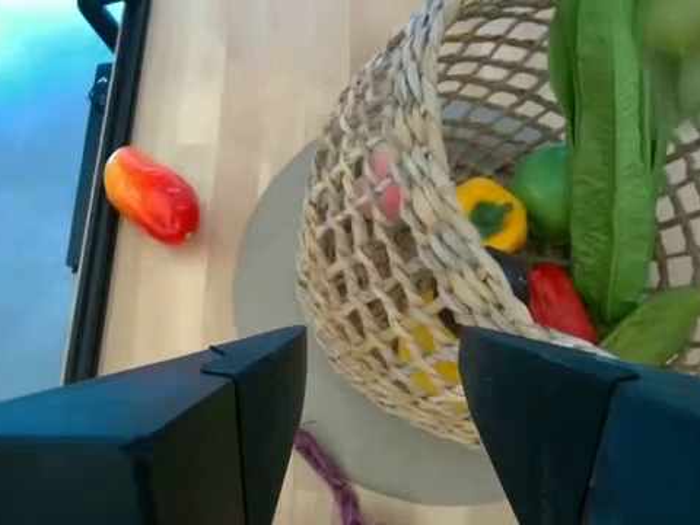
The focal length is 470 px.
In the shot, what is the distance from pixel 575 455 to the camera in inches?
2.75

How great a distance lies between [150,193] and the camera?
1.462 ft

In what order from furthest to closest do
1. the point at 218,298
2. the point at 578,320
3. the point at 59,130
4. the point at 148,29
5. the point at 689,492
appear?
the point at 59,130, the point at 148,29, the point at 218,298, the point at 578,320, the point at 689,492

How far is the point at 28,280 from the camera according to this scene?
1.279 meters

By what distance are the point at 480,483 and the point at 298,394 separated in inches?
13.56

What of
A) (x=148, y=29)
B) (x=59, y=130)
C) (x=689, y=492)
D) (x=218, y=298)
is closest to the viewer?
(x=689, y=492)

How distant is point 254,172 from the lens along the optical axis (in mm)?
491

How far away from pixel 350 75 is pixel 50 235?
46.56 inches

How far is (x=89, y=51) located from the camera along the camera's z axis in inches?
60.85

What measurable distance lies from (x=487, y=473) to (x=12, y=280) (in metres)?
1.389

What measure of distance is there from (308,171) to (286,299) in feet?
0.443

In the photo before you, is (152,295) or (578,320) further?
(152,295)

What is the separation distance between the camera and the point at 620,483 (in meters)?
0.061

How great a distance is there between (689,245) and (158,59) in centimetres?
56.4

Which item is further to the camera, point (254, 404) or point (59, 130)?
point (59, 130)

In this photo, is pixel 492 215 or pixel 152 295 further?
pixel 152 295

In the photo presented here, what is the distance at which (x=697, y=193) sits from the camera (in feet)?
1.102

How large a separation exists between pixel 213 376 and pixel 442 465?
37.4 cm

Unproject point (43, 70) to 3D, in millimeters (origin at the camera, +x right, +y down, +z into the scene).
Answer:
(-1018, -635, 1540)

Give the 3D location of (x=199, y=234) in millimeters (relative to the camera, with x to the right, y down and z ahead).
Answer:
(-153, -29, 476)

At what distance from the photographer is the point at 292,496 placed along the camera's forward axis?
392 millimetres

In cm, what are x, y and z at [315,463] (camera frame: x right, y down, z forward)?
(-2.9, 16.8, 39.4)

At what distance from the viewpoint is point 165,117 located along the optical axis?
52.4 cm
